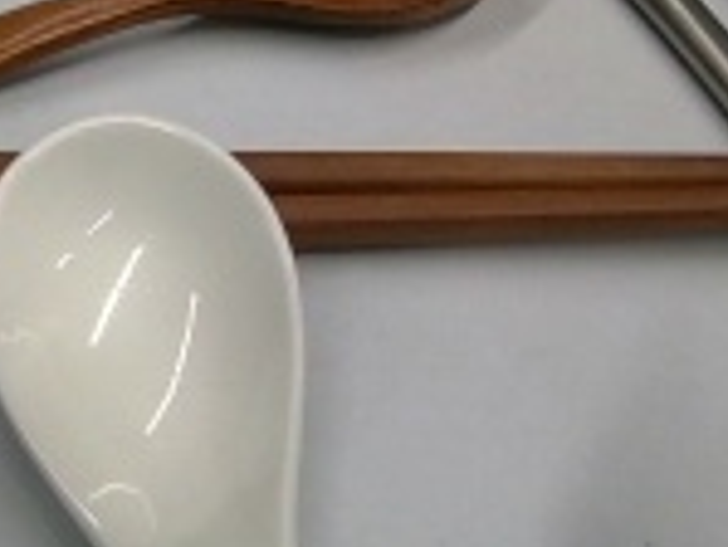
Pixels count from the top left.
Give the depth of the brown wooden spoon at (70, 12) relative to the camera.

approx. 18.3 centimetres

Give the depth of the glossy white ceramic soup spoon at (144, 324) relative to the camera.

approx. 14.2 centimetres

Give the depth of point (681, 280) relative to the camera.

approx. 17.8 centimetres

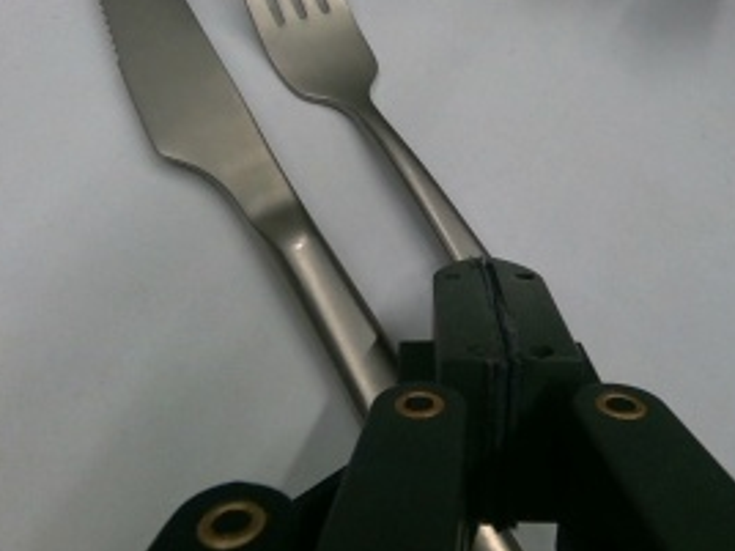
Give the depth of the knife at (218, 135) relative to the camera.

approx. 12.7 centimetres

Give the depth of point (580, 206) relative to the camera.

approx. 12.7 centimetres

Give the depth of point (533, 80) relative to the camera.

approx. 14.4 centimetres

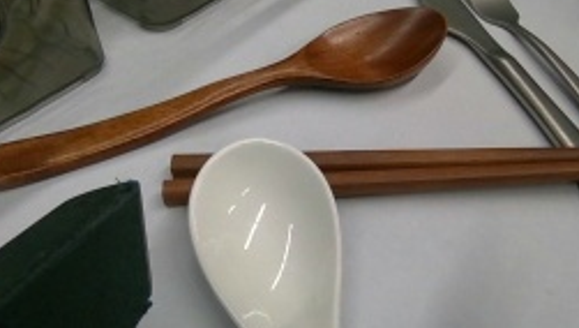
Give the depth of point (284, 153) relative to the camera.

approx. 15.8 centimetres

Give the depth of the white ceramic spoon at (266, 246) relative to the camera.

approx. 14.6 centimetres

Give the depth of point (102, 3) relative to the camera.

approx. 24.3 centimetres

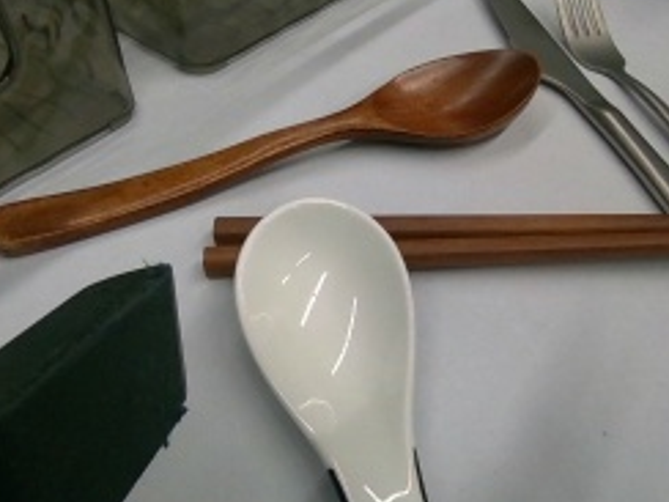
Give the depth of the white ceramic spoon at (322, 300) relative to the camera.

approx. 15.0 centimetres

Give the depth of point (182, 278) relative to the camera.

approx. 17.1 centimetres

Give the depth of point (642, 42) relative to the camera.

approx. 26.2 centimetres

